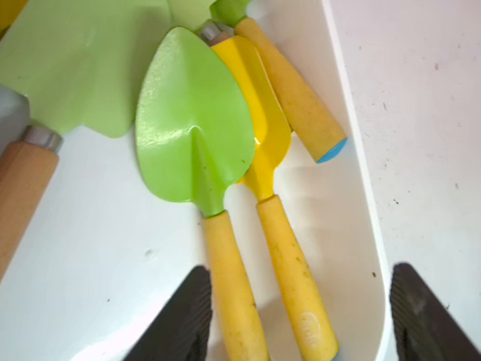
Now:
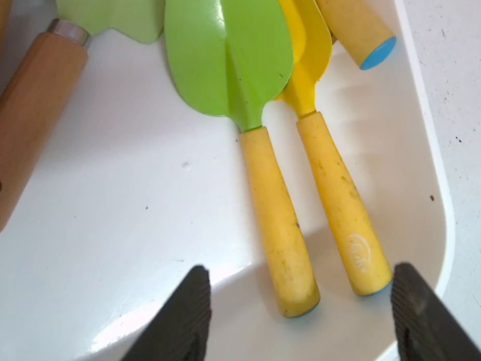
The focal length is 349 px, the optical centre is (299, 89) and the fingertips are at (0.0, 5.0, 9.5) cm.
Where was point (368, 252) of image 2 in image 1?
[318, 328]
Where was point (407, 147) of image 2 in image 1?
[353, 228]
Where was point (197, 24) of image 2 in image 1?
[167, 119]
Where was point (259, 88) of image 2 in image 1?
[223, 175]
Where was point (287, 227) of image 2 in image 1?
[245, 308]
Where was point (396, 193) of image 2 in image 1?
[342, 269]
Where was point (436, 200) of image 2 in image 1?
[376, 275]
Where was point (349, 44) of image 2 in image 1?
[307, 142]
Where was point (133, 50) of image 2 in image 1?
[102, 144]
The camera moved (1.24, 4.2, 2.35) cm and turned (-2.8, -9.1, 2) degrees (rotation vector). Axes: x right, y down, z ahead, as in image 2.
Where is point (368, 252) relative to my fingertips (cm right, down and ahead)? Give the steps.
Match in image 1: (318, 328)
Lens distortion: small, but non-square pixels can throw off triangulation
Depth by eye ≈ 19.1 cm
Right of the camera ≈ 3.8 cm
Down from the camera ≈ 8.4 cm
From the fingertips = (right, down, depth) - fingertips = (3.8, 8.4, 19.1) - (0.0, 5.0, 9.5) = (3.8, 3.4, 9.6) cm
Between the fingers? no
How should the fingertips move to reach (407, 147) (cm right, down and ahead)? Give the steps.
Match in image 1: (353, 228)
Lens distortion: small, but non-square pixels can throw off triangulation
Depth by eye ≈ 20.5 cm
Right of the camera ≈ 6.3 cm
Down from the camera ≈ 3.2 cm
From the fingertips = (right, down, depth) - fingertips = (6.3, 3.2, 20.5) - (0.0, 5.0, 9.5) = (6.3, -1.8, 11.0) cm
Between the fingers? no
